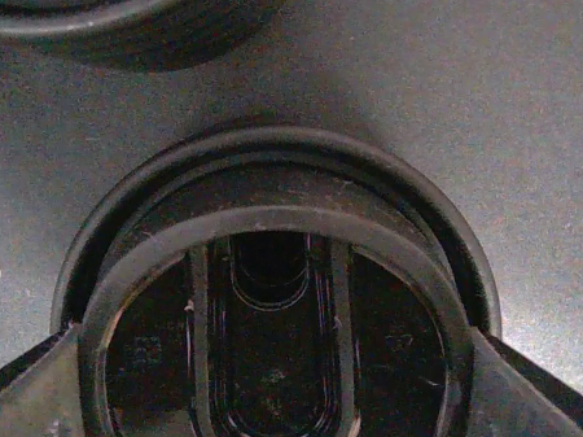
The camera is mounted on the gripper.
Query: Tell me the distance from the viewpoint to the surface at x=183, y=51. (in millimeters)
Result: The surface at x=183, y=51 sits about 102 millimeters away.
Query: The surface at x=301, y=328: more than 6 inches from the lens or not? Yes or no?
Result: no
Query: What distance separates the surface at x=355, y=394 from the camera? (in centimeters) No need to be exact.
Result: The depth is 9 centimeters.
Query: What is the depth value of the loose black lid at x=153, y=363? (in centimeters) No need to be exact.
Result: The loose black lid at x=153, y=363 sits about 8 centimeters away.
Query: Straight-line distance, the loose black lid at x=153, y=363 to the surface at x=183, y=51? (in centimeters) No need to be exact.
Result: roughly 6 centimeters
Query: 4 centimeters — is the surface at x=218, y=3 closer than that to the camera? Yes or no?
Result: no
